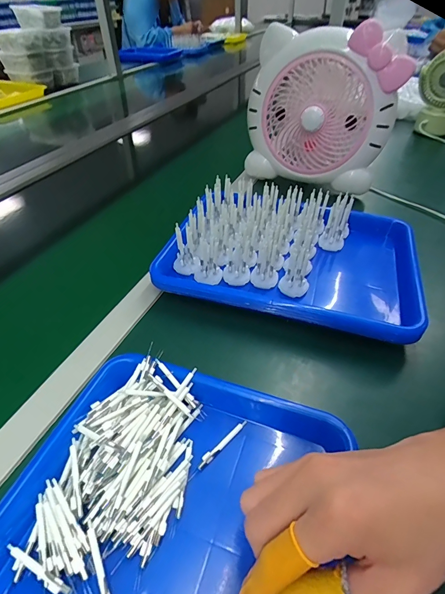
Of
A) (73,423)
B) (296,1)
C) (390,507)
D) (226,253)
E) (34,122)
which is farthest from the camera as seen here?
(296,1)

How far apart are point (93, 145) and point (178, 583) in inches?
58.96

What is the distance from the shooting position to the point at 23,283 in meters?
0.74

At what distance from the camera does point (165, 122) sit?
1796 millimetres

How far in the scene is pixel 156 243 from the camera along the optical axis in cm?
78.0

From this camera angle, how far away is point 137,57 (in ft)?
4.68

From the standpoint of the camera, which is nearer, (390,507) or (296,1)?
(390,507)

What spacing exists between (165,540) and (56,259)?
0.65 meters

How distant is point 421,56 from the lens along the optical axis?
76.3cm

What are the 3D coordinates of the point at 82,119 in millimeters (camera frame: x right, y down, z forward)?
(-535, -678, 1307)

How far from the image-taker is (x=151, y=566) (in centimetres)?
24.2

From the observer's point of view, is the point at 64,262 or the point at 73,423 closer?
the point at 73,423

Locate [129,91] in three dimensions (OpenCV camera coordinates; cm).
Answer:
(-47.8, -105.7, 175.8)

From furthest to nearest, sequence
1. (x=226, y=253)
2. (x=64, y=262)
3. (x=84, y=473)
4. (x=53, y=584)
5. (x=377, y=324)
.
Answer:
(x=64, y=262), (x=226, y=253), (x=377, y=324), (x=84, y=473), (x=53, y=584)

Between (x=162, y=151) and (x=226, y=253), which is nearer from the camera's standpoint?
(x=226, y=253)

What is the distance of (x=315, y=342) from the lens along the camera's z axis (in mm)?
405

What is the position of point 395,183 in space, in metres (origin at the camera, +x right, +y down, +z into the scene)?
(0.364, -0.240, 0.722)

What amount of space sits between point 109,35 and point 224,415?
138.3 cm

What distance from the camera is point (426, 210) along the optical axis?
572 millimetres

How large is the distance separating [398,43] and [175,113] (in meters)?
1.51

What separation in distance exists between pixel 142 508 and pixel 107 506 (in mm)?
27

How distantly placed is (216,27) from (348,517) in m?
2.00

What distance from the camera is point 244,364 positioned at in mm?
385
